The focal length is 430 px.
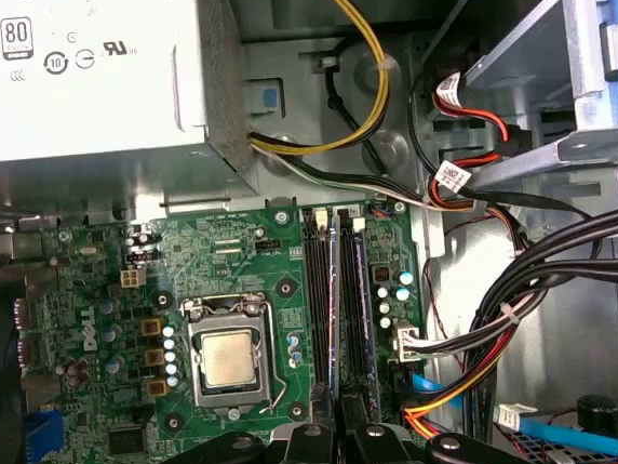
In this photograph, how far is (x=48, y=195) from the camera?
190 mm

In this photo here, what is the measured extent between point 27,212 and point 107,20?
0.17 metres

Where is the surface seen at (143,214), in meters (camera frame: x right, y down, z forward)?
(-0.104, -0.011, 0.269)

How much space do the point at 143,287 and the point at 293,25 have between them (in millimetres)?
183

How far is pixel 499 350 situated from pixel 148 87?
193 mm

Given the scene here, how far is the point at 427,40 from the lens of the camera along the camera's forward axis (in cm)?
27.3

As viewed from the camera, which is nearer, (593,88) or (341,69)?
(593,88)

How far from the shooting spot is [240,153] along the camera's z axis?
0.19m

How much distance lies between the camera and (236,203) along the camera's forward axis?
0.887 feet

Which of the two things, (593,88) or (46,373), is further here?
(46,373)

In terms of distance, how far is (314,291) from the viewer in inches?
10.11

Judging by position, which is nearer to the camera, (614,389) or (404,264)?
(404,264)

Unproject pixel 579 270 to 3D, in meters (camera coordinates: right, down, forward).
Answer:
(0.120, 0.017, 0.188)

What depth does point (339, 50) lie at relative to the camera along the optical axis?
0.904 ft

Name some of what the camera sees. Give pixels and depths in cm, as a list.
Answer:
- motherboard (236, 261): 26.3 cm

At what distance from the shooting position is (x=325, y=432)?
0.344 feet

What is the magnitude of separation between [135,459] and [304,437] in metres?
0.21

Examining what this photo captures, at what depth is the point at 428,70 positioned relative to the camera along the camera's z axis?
0.24m
